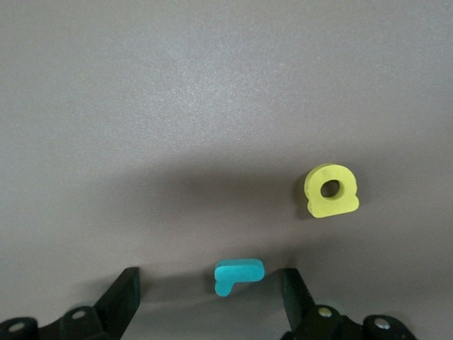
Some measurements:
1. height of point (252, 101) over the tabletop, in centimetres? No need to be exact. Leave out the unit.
0
